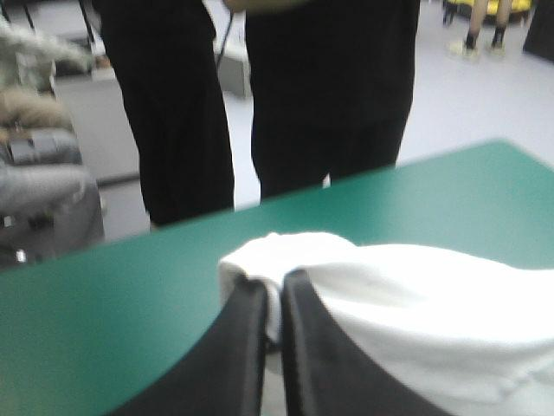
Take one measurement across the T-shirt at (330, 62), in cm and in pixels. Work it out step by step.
True span ≈ 33.8 cm
Opposite edges: (251, 62), (414, 62)
Span in the image = 414 - 251 = 163 px
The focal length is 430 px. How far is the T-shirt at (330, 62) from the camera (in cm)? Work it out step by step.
Distance = focal length * true span / span in the image = 430 * 33.8 / 163 = 89.2 cm
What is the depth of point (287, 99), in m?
0.890
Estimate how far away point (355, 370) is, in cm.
7.1
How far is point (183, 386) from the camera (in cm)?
6.5
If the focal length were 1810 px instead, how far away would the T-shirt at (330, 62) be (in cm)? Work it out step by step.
Distance = focal length * true span / span in the image = 1810 * 33.8 / 163 = 375.3 cm
